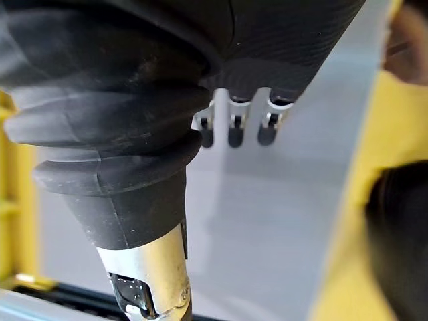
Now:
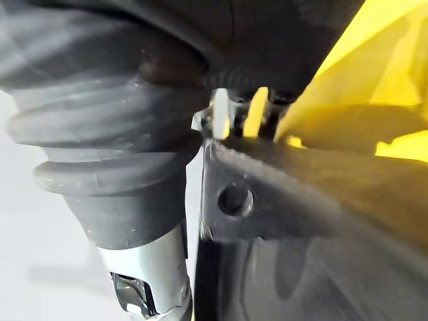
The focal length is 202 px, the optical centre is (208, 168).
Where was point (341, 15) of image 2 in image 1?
on the gripper
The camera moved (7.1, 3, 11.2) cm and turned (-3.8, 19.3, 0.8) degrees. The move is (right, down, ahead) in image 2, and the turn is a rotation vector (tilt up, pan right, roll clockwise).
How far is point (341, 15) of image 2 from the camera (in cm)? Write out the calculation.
In image 1: it moves with the camera, so can't triangulate
Estimated depth ~ 6.3 cm
